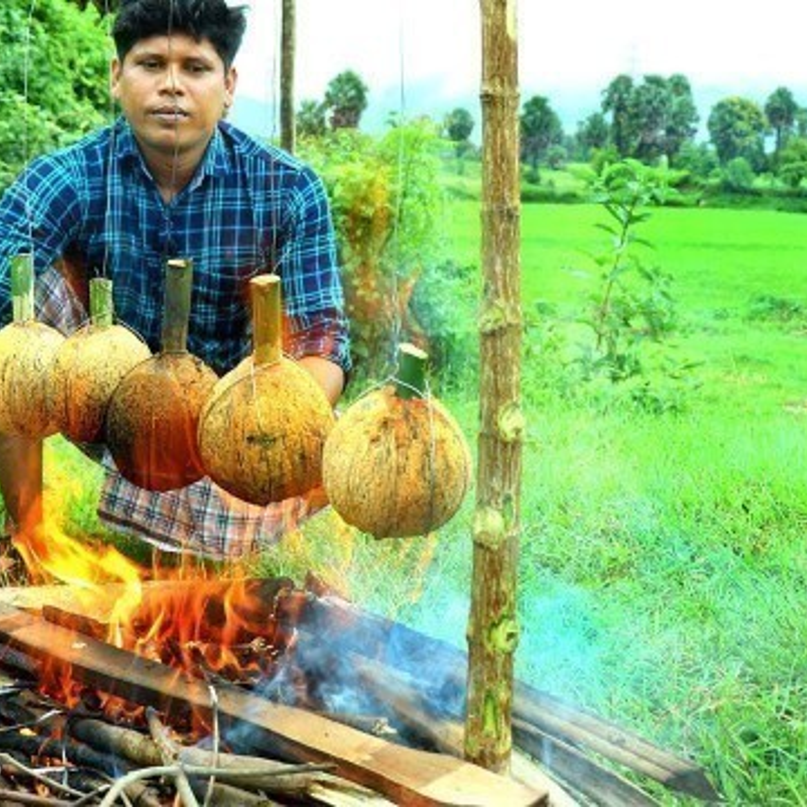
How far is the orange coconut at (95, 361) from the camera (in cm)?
244.3
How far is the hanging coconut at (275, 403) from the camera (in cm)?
223.0
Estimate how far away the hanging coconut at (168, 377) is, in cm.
236.7
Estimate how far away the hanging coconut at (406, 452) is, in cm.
212.5
